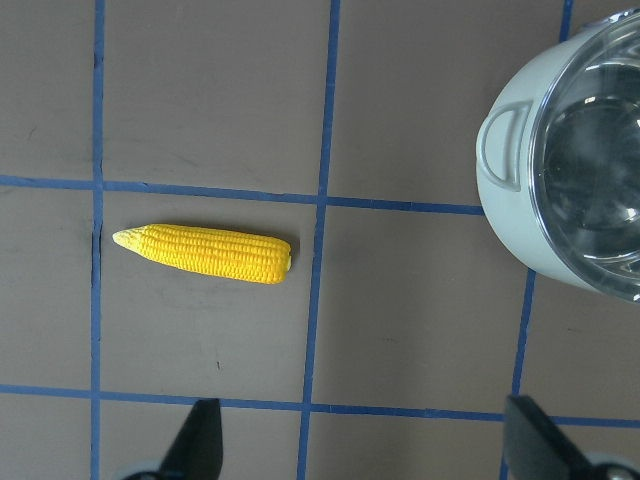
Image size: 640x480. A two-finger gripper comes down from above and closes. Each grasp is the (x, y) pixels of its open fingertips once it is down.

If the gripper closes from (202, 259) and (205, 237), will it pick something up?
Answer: No

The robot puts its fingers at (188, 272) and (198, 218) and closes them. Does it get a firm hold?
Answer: Yes

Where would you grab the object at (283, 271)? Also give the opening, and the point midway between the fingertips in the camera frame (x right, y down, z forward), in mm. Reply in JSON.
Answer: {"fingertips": [[200, 279], [207, 217]], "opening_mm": 67, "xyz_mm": [-127, 10, 490]}

